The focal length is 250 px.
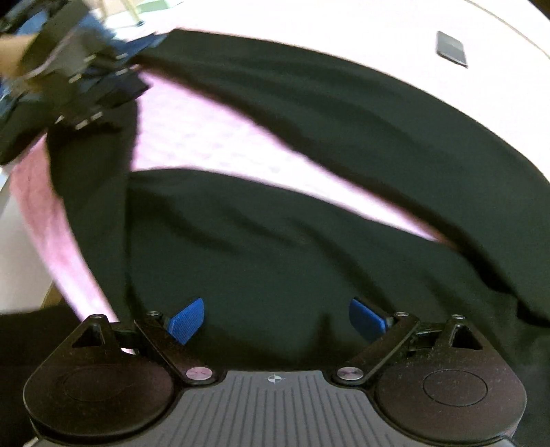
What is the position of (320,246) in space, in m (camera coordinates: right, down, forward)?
(0.039, 0.008, 0.201)

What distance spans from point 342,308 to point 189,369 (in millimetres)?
145

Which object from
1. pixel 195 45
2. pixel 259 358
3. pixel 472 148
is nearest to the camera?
pixel 259 358

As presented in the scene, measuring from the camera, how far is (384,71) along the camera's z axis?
284 millimetres

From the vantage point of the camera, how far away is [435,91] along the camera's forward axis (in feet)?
0.879

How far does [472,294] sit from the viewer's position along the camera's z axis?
16.9cm

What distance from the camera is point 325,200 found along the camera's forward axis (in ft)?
0.711

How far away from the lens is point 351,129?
0.796 ft

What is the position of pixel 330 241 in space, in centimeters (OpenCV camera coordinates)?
(4.8, 0.4, 20.1)

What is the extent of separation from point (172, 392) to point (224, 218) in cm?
17.6

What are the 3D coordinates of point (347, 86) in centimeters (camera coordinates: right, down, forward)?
(9.4, -18.7, 27.0)

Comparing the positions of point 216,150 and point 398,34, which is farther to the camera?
point 398,34

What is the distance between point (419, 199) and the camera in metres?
0.208

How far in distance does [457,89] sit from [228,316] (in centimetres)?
44.7

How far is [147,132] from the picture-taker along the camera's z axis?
26.9 centimetres

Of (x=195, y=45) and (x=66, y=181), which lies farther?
(x=195, y=45)

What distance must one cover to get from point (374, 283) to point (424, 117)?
0.721ft

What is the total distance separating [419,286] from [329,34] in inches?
16.49

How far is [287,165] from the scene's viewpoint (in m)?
0.233

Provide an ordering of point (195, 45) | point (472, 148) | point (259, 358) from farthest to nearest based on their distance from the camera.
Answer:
point (195, 45) → point (472, 148) → point (259, 358)

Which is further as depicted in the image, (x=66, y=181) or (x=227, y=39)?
(x=227, y=39)

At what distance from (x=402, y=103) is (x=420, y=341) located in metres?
0.291

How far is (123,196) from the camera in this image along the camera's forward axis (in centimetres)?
23.3
